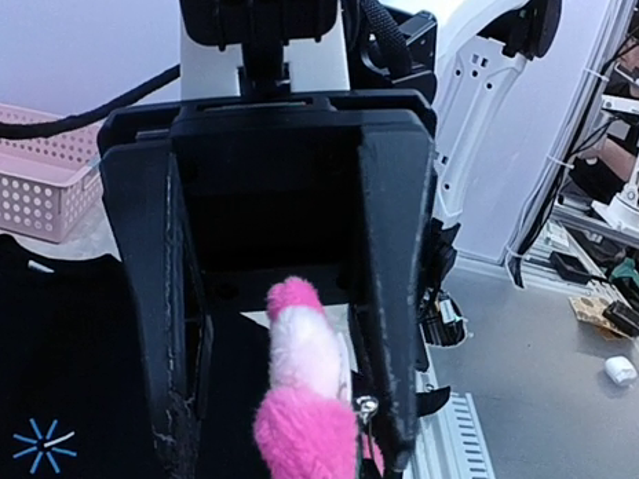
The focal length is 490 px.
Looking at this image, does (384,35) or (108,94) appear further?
(108,94)

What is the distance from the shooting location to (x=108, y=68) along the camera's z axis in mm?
648

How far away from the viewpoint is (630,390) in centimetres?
57.5

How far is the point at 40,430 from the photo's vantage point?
1.050 ft

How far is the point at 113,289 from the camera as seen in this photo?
48.3cm

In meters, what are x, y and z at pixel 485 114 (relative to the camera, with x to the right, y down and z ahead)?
(0.151, -0.114, 0.417)

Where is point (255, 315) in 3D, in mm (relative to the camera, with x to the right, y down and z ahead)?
(-70, 83, 522)

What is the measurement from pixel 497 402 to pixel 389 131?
47.3 cm

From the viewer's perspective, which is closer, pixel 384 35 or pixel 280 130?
pixel 280 130

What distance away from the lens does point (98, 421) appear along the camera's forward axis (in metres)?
0.347

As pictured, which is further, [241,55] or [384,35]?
[384,35]

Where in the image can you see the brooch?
[309,435]

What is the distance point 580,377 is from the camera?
1.887 ft

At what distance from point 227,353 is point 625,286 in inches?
103.00

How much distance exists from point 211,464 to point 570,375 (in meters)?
0.478

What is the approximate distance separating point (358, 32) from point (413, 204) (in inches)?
5.67

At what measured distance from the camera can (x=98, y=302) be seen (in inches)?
18.11

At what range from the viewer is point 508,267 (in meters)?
0.788
